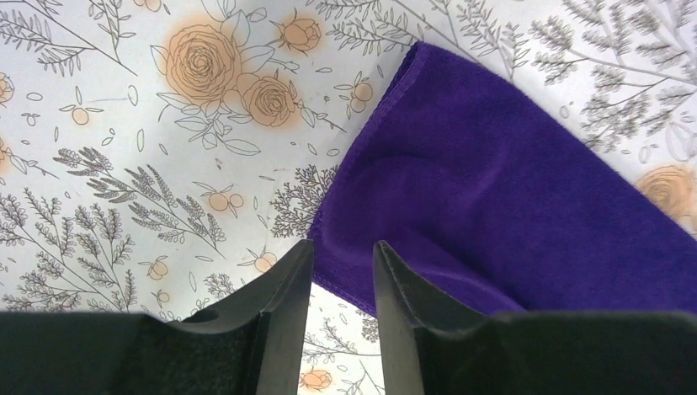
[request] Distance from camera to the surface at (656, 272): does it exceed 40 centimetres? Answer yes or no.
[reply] no
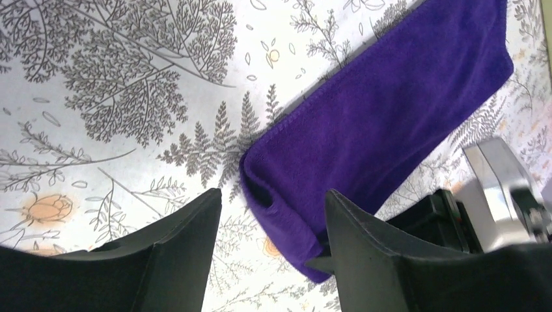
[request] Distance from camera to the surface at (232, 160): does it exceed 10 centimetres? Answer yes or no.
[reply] yes
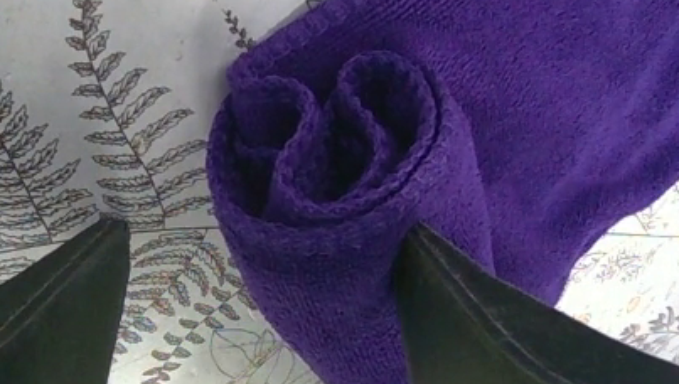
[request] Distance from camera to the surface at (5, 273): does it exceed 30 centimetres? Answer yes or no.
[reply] no
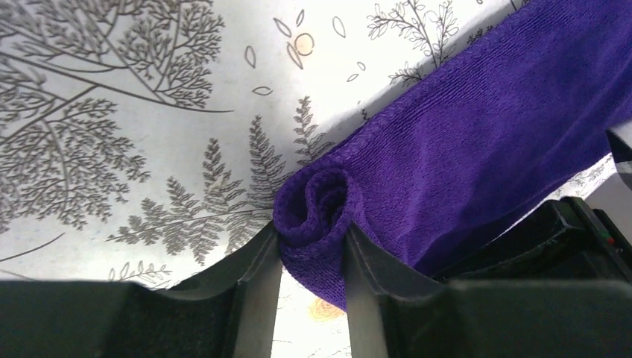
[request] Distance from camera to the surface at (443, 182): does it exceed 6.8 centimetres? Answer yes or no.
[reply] yes
